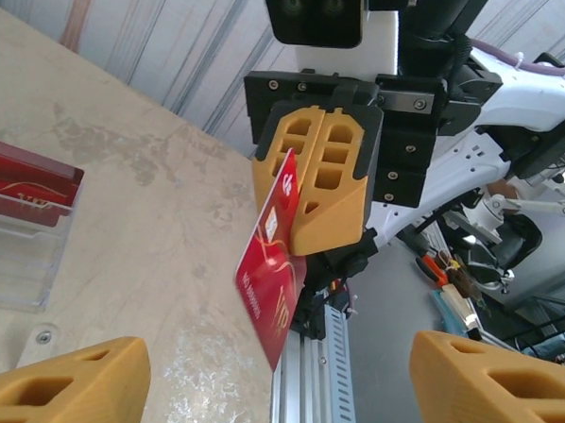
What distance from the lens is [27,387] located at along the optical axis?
2.75 inches

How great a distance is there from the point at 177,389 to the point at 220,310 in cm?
11.3

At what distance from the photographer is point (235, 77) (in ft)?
2.28

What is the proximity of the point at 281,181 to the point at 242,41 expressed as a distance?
1.993ft

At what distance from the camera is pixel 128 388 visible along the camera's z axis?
8.2 cm

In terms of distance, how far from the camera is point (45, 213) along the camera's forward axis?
13.88 inches

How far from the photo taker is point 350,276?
532mm

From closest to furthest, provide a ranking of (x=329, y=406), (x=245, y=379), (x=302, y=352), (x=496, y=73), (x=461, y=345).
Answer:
(x=461, y=345), (x=496, y=73), (x=245, y=379), (x=329, y=406), (x=302, y=352)

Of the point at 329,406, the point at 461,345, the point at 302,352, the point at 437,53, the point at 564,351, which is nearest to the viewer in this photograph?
the point at 461,345

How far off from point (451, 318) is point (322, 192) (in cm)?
74.0

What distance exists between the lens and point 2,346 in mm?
297

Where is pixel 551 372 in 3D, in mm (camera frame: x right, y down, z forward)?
(51, 30, 70)

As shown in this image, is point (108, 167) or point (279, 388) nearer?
point (279, 388)

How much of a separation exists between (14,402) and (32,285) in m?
0.34

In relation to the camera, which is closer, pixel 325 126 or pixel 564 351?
pixel 325 126

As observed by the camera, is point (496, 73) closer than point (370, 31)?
No

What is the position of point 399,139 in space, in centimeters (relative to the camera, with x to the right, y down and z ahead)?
(6.1, -3.8, 19.3)

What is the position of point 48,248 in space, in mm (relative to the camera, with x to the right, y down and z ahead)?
(-244, 39, 374)

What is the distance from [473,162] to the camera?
0.47 meters

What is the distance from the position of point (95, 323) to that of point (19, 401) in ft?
1.06

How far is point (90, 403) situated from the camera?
6.6 cm

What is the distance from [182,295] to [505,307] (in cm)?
347.7

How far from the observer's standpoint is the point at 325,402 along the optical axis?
1.506ft
